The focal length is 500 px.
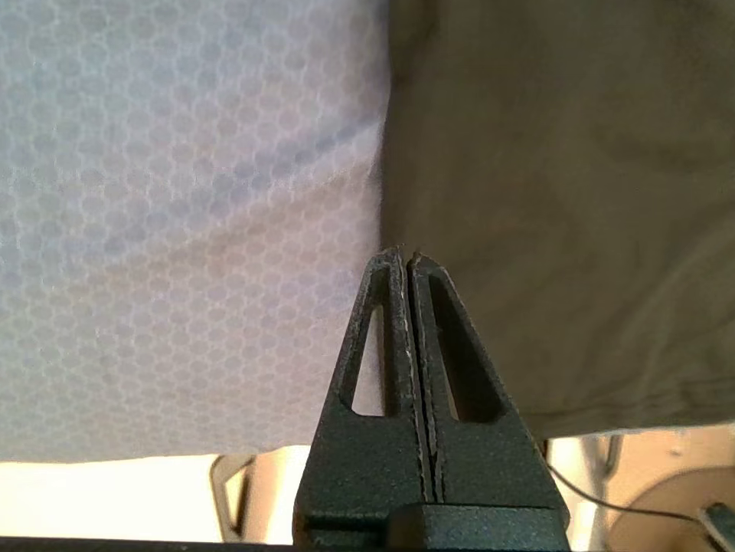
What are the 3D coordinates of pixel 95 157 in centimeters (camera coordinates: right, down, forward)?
(-8.9, -3.9, 16.2)

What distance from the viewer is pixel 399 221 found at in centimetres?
18.4

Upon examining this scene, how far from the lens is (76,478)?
2.669 ft

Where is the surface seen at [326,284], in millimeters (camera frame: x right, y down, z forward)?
(-16, 3, 194)

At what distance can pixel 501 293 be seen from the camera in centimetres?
20.0

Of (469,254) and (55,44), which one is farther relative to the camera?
(469,254)

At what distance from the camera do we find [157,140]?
0.164m

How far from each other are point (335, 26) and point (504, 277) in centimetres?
11.0

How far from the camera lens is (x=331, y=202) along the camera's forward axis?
18.1cm

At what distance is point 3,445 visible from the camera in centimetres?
21.9

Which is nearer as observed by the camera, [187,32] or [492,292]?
[187,32]

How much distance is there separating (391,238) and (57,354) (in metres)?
0.135

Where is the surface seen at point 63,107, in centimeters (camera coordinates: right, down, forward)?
(-9.6, -5.3, 15.6)

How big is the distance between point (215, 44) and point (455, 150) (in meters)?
0.087

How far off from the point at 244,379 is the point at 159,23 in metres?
0.133

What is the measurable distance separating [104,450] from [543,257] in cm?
21.4

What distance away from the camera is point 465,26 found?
0.164 metres

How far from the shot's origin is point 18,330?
18.1 cm

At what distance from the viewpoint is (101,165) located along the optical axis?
0.163 meters

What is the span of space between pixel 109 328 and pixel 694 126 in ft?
0.759
